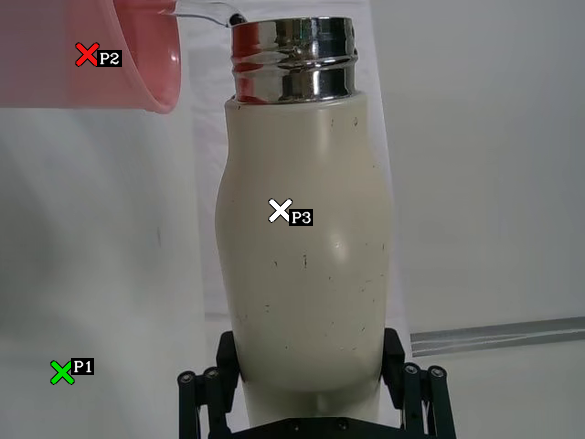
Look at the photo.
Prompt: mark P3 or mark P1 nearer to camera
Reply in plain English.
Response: Comparing mark P3 and mark P1, the smaller distance from the camera belongs to mark P3.

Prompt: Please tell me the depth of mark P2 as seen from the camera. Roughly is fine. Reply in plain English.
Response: Measured from the camera, mark P2 is 89mm away.

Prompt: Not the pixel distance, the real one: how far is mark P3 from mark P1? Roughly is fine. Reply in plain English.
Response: The 3D distance between mark P3 and mark P1 comes to 154mm.

